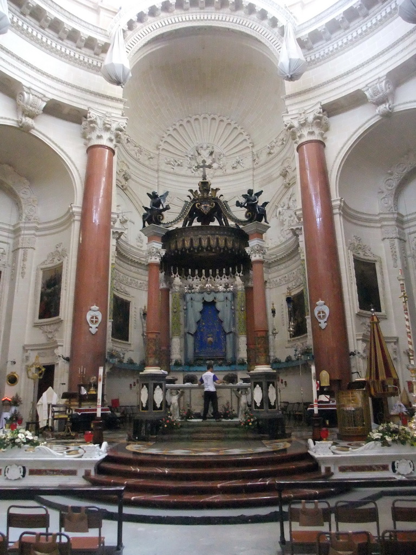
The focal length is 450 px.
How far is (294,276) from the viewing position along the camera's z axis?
17.9 m

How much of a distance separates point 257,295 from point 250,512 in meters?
6.47

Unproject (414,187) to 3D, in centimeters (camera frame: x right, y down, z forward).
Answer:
(754, -328, 1644)

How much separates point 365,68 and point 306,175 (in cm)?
404

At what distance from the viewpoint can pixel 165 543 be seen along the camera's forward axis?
195 inches

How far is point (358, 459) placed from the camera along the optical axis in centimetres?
716

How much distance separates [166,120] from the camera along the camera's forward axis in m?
21.5

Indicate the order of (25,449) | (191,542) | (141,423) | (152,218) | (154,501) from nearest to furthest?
(191,542), (154,501), (25,449), (141,423), (152,218)

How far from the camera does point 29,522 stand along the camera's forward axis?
3697 mm

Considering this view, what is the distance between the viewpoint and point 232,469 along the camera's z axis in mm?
7129

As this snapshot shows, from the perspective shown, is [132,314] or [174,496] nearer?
[174,496]

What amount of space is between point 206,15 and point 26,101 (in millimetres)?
8073

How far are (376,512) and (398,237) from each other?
1396 cm

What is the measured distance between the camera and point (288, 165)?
18.4 m

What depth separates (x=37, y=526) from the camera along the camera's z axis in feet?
12.0

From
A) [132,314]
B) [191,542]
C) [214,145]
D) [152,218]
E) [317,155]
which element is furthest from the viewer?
[214,145]

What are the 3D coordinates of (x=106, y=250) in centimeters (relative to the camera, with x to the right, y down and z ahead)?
(-331, -87, 1465)

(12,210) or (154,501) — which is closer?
(154,501)

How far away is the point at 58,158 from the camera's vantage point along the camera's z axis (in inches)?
621

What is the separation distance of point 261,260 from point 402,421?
5.13m

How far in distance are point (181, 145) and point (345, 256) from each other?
10.8 metres

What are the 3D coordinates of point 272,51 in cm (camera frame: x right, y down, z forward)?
(247, -860, 1712)

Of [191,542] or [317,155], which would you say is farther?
[317,155]
